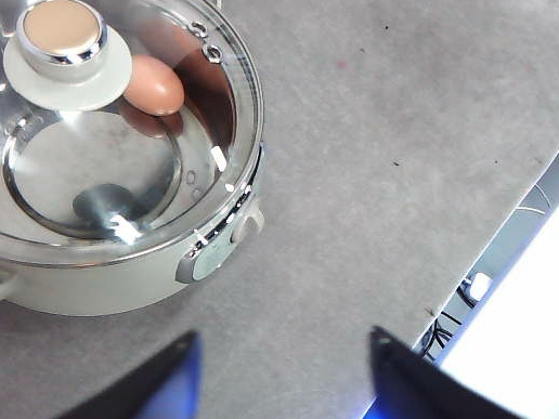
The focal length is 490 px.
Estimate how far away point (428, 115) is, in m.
0.559
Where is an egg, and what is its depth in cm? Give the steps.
Pixel: (154, 86)
Edges: (150, 113), (163, 63)
Size in pixels = sqrt((163 - 150)**2 + (113 - 63)**2) = 52 px
Actual size ~ 4.4 cm
Depth = focal length * actual size / size in pixels = 490 * 4.4 / 52 = 41.5 cm
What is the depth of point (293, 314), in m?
0.443
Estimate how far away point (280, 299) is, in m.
0.445
